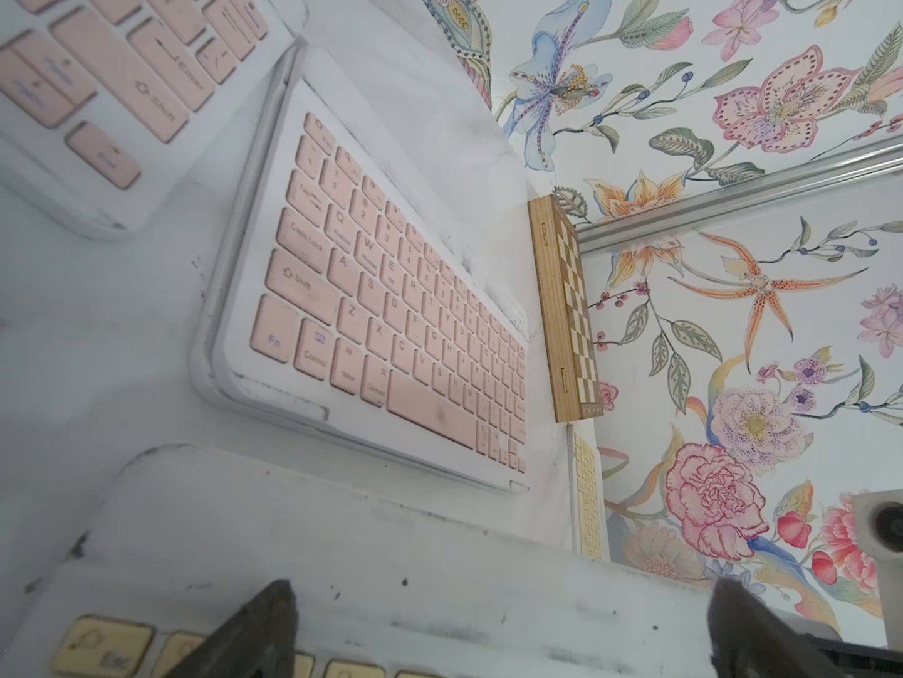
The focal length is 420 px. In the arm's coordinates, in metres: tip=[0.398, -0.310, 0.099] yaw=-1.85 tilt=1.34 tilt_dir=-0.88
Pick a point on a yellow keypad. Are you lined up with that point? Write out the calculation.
Yellow keypad: at (103, 646)
Spot straight below the gripper: (408, 605)
Gap right in the image ≈ -0.043 m
Gap up in the image ≈ -0.006 m
Image right, in the arm's axes = (cos(yaw), sin(yaw)) = (cos(-1.85), sin(-1.85)) = (-0.276, -0.961)
Image up, in the arm's axes = (-sin(yaw), cos(yaw)) = (0.961, -0.276)
Move = gap right × image right + gap up × image up = -0.043 × (-0.276, -0.961) + (-0.006) × (0.961, -0.276) = (0.006, 0.043) m
New position = tip + move = (0.398, -0.310) + (0.006, 0.043) = (0.404, -0.267) m
Length of the move = √(0.006² + 0.043²) = 0.043 m
Lined up (within 0.02 m)? 0.043 ≥ 0.02, so no
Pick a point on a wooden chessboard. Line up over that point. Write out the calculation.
Wooden chessboard: at (554, 236)
Spot straight below the gripper: (408, 605)
Gap right in the image ≈ 0.255 m
Gap up in the image ≈ 0.335 m
Image right, in the arm's axes = (cos(yaw), sin(yaw)) = (cos(-1.85), sin(-1.85)) = (-0.276, -0.961)
Image up, in the arm's axes = (-sin(yaw), cos(yaw)) = (0.961, -0.276)
Move = gap right × image right + gap up × image up = 0.255 × (-0.276, -0.961) + 0.335 × (0.961, -0.276) = (0.252, -0.338) m
New position = tip + move = (0.398, -0.310) + (0.252, -0.338) = (0.650, -0.648) m
Length of the move = √(0.252² + (-0.338)²) = 0.422 m
Lined up to begin with (within 0.02 m)? 0.422 ≥ 0.02, so no
